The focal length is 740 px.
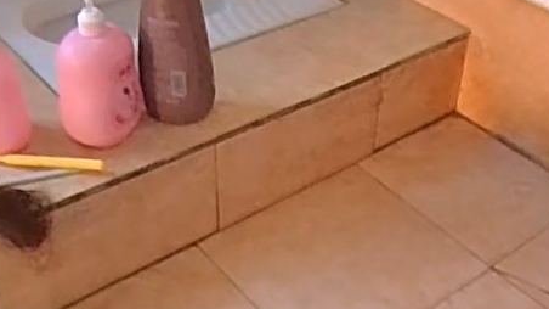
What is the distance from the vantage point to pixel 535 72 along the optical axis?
43.17 inches

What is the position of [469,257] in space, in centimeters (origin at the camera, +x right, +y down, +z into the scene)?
(26.7, 14.0, 99.4)

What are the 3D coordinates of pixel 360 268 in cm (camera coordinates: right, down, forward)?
(11.4, 15.0, 97.4)

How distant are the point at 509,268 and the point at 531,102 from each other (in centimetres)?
28.6

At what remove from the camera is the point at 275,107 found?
98.7cm

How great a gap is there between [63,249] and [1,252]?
0.07 m

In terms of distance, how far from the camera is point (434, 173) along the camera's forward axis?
1108 mm

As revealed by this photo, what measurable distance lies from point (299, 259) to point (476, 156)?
34.7 centimetres

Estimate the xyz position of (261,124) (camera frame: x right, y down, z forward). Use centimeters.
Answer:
(-1.5, -3.9, 96.8)

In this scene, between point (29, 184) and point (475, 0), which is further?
point (475, 0)

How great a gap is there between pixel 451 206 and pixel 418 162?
10.4 cm

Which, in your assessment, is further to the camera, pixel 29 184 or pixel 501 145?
pixel 501 145

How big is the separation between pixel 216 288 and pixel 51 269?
0.20m

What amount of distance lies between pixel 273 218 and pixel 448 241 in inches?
9.67

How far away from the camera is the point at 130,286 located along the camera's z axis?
93.0cm

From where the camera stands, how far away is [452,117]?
1.21 m

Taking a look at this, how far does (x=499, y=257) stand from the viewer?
3.259 feet

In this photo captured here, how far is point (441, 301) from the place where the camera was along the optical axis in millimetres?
933

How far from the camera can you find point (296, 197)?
3.561 ft

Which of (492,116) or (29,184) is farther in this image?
(492,116)

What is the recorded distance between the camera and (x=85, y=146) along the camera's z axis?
34.87 inches
